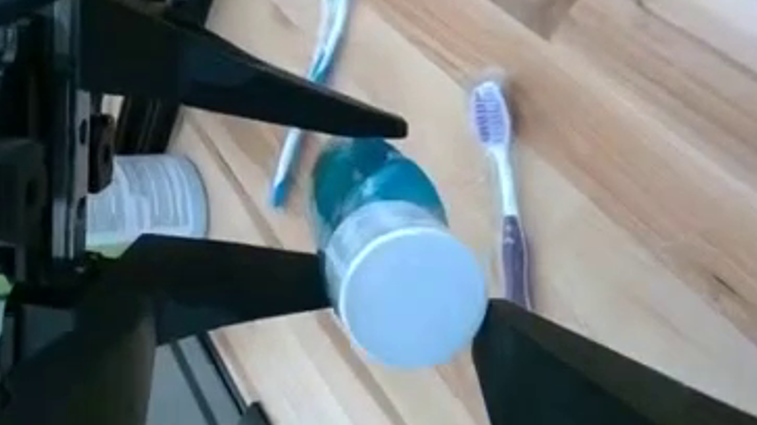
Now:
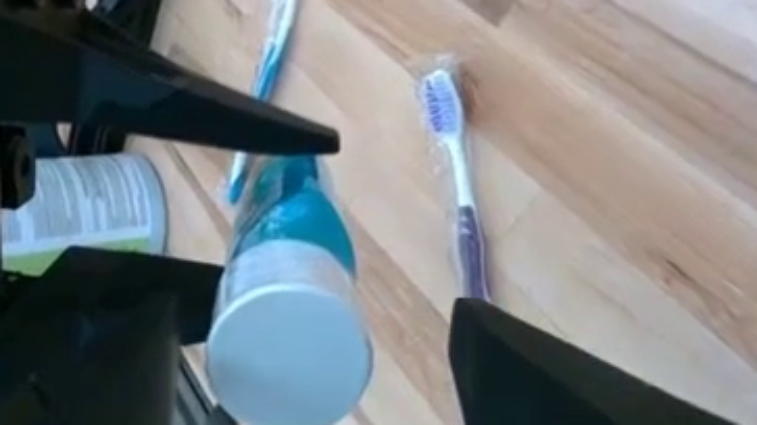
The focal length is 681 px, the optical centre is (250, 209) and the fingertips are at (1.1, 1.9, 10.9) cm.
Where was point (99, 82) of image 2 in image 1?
[194, 62]
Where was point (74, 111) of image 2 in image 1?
[173, 87]
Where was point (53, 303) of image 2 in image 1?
[134, 279]
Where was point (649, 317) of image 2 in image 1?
[692, 329]
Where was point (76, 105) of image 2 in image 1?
[175, 81]
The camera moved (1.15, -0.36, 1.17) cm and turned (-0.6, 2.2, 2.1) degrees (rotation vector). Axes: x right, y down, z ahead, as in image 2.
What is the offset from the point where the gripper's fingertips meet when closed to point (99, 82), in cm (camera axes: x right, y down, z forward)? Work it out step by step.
Same point in image 1: (194, 62)
Lens distortion: small
With the camera's turn undone = (194, 62) rotated by (0.6, -2.2, -2.1) degrees = (162, 57)
Shift in x = 162 - 99 = 63 px
Pixels from centre = 162 - 250 = -88 px
Depth = (focal length * move right - pixels from centre * move ahead) / shift = (681 * 1.15 - (-88) * 1.17) / 63 = (783.15 - (-102.96)) / 63 = 886.11 / 63 = 14.1 cm
Right of the camera = (x - centre x) * depth / focal length = (99 - 250) * 14.1 / 681 = -3.1 cm
Down from the camera = (y - centre y) * depth / focal length = (82 - 209) * 14.1 / 681 = -2.6 cm
Offset = (right, down, depth) - fingertips = (-3.1, -2.6, 14.1) - (1.1, 1.9, 10.9) = (-4.2, -4.5, 3.2) cm
Between the fingers? no
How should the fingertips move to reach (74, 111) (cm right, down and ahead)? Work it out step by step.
Same point in image 1: (173, 87)
Lens distortion: small
With the camera's turn undone = (173, 87) rotated by (0.6, -2.2, -2.1) degrees = (142, 82)
Shift in x = 142 - 74 = 68 px
Pixels from centre = 142 - 250 = -108 px
Depth = (focal length * move right - pixels from centre * move ahead) / shift = (681 * 1.15 - (-108) * 1.17) / 68 = (783.15 - (-126.36)) / 68 = 909.51 / 68 = 13.4 cm
Right of the camera = (x - centre x) * depth / focal length = (74 - 250) * 13.4 / 681 = -3.5 cm
Down from the camera = (y - centre y) * depth / focal length = (111 - 209) * 13.4 / 681 = -1.9 cm
Offset = (right, down, depth) - fingertips = (-3.5, -1.9, 13.4) - (1.1, 1.9, 10.9) = (-4.6, -3.8, 2.5) cm
Between the fingers? no
